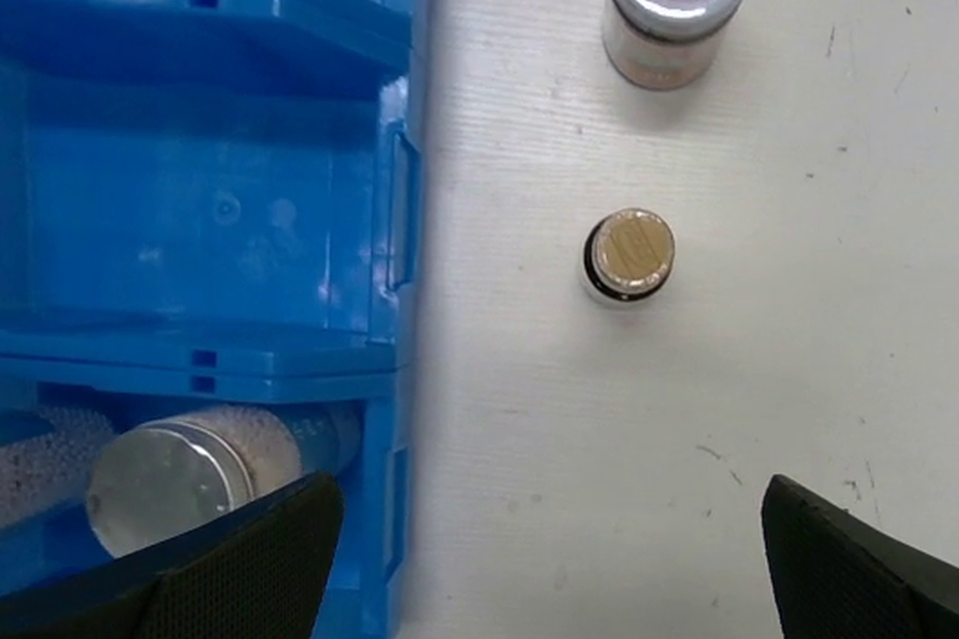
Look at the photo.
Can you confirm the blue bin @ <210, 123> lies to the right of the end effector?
no
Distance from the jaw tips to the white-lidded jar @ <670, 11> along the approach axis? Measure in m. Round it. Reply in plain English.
Depth-wise, along the approach, the white-lidded jar @ <670, 11> lies in front of the fingers by 0.23 meters.
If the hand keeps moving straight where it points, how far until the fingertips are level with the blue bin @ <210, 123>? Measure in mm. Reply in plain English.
To be level with the blue bin @ <210, 123>, the gripper must still advance 281 millimeters.
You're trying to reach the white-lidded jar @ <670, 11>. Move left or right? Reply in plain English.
The side of the gripper that the white-lidded jar @ <670, 11> is on is the right.
